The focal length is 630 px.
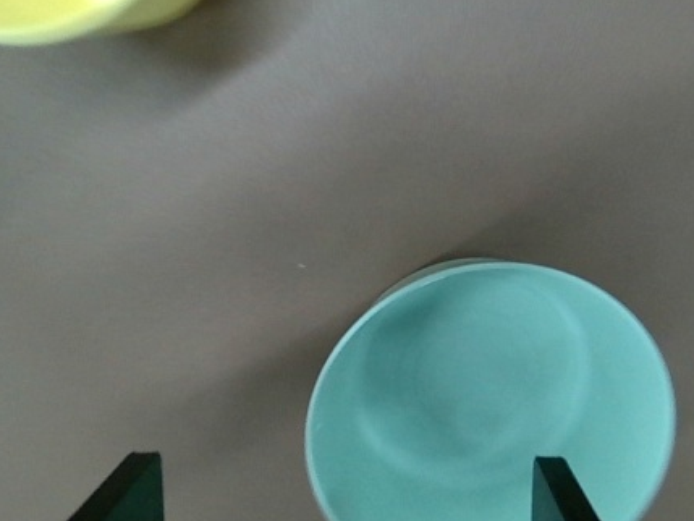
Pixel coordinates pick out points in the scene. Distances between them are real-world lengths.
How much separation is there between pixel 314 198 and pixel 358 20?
62 mm

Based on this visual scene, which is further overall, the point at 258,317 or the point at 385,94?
the point at 258,317

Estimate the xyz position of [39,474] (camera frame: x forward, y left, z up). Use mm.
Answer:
(257, 120, -84)

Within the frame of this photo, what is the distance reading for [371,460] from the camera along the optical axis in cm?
23.9

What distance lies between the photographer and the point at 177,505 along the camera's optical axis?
26.1 centimetres

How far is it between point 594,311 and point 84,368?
0.188m

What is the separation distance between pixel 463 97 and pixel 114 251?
0.134 meters

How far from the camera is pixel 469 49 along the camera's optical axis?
0.672 ft

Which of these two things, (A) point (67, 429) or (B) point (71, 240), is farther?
(A) point (67, 429)

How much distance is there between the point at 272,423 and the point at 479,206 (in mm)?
115

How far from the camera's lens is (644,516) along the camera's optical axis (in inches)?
10.22

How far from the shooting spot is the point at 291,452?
253 millimetres

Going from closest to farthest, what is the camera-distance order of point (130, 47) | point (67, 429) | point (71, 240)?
1. point (130, 47)
2. point (71, 240)
3. point (67, 429)

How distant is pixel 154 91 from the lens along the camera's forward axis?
21.1 cm

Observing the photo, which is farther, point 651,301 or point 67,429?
point 67,429

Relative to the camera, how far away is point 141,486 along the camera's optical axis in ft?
0.470

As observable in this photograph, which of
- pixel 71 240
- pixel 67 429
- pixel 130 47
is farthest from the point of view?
pixel 67 429

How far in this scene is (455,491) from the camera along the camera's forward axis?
0.797 feet

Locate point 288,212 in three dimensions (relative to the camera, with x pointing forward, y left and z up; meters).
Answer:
(0.223, 0.020, 0.017)

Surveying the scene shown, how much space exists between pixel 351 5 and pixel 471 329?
0.122 metres

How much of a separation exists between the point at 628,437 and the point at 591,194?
3.39 inches

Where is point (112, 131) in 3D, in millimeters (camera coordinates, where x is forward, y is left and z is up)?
(216, 79, 44)

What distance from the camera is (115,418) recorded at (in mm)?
249
